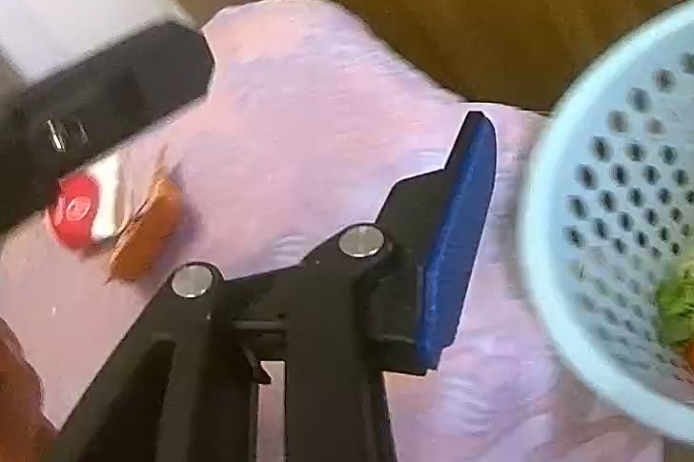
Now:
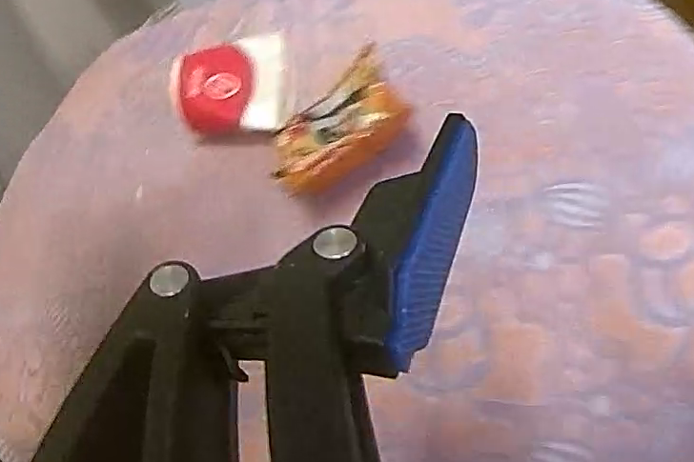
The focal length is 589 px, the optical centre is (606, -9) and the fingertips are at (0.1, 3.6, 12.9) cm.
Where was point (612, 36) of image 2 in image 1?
[325, 96]
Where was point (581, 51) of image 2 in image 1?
[304, 115]
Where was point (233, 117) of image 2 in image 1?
[87, 232]
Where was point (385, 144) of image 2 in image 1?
[167, 232]
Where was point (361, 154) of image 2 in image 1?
[152, 244]
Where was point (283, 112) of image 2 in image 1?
[120, 219]
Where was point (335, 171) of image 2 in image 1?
[141, 262]
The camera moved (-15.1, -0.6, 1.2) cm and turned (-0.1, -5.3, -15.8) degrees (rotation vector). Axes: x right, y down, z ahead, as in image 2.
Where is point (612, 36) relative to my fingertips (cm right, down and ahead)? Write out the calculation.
Match in image 1: (325, 96)
Lens distortion: too large to triangulate
Depth ≈ 31.9 cm
Right of the camera = (x − centre x) × depth ÷ focal length = (612 − 606) × 31.9 ÷ 589 = 0.3 cm
Down from the camera = (y − centre y) × depth ÷ focal length = (36 − (-9)) × 31.9 ÷ 589 = 2.4 cm
From the fingertips = (right, down, depth) − fingertips = (0.3, 2.4, 31.9) − (0.1, 3.6, 12.9) = (0.2, -1.2, 19.0) cm
If I closed now, would that point be between the fingertips? no
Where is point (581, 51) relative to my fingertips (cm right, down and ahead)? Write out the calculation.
Match in image 1: (304, 115)
Lens distortion: too large to triangulate
Depth ≈ 31.4 cm
Right of the camera = (x − centre x) × depth ÷ focal length = (581 − 606) × 31.4 ÷ 589 = -1.3 cm
Down from the camera = (y − centre y) × depth ÷ focal length = (51 − (-9)) × 31.4 ÷ 589 = 3.2 cm
From the fingertips = (right, down, depth) − fingertips = (-1.3, 3.2, 31.4) − (0.1, 3.6, 12.9) = (-1.4, -0.4, 18.5) cm
If I closed now, would that point be between the fingertips? no
